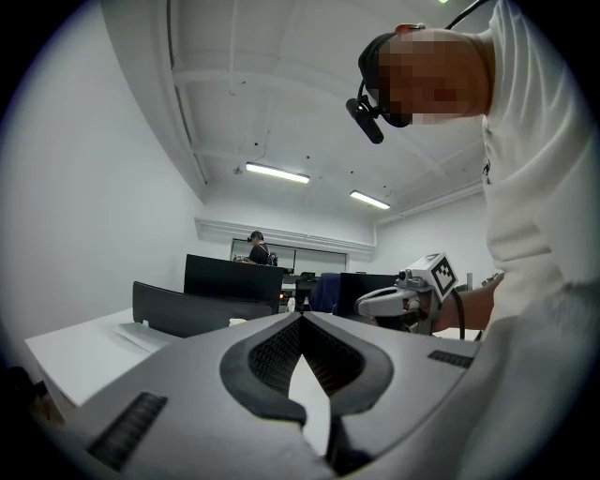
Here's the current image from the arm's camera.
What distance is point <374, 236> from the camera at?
4.44 m

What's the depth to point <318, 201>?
4.31 m

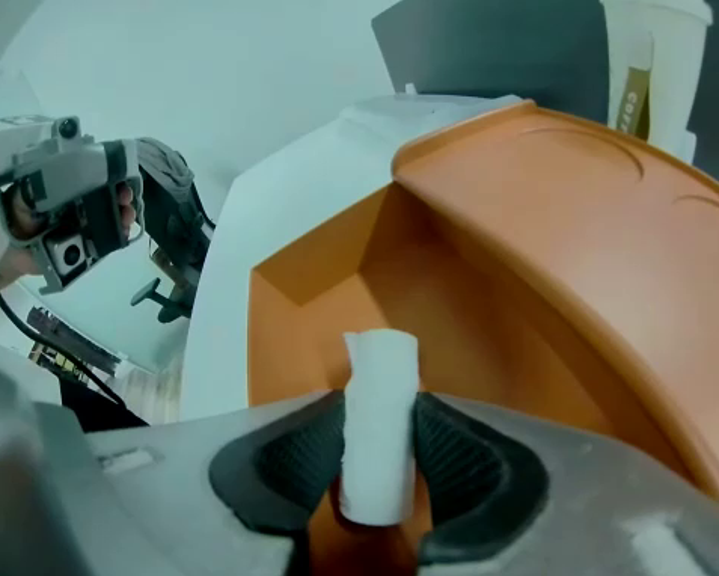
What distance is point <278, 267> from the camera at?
0.16 m

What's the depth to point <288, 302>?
0.18 m

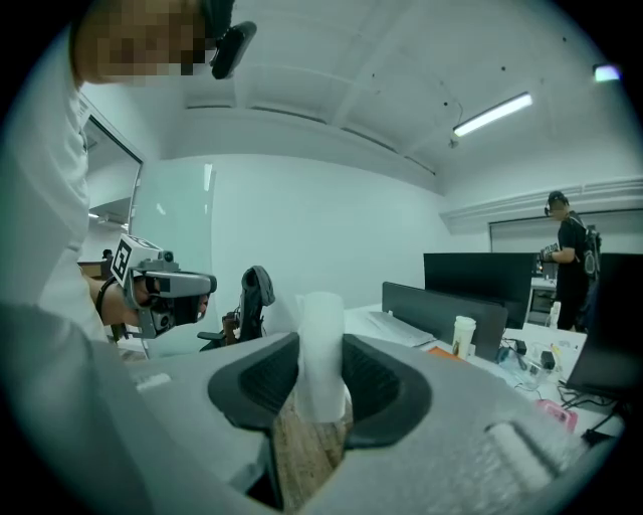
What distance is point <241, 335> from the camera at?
1.09 m

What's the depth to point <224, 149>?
1.60 m

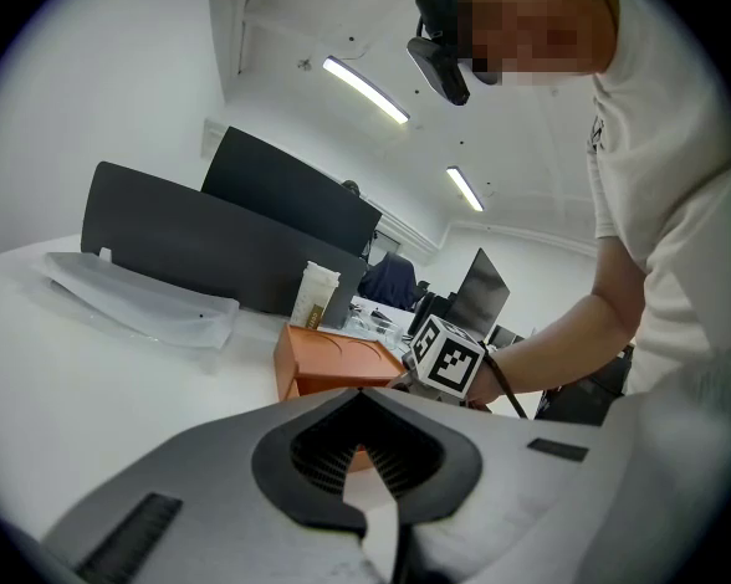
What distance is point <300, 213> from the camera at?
0.59 m

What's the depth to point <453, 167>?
2.49 m

